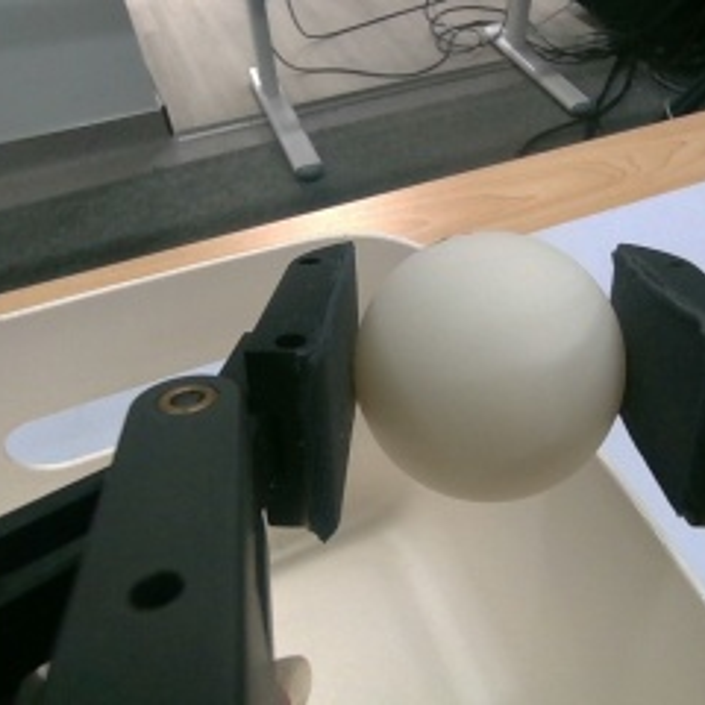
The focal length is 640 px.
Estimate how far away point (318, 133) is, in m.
1.673
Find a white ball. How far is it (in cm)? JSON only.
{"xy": [489, 371], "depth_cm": 10.1}
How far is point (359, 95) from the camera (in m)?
1.809
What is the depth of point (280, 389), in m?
0.082
